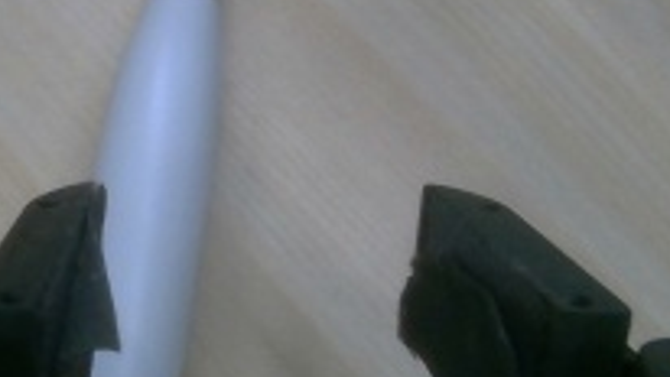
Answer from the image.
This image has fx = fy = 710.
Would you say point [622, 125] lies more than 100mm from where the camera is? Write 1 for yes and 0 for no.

1

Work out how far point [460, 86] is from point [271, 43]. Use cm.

4.5

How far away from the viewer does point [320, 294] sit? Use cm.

15.7

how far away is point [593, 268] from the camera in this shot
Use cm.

16.9

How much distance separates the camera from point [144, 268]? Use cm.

12.5

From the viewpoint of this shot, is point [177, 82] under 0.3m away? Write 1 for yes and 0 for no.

1

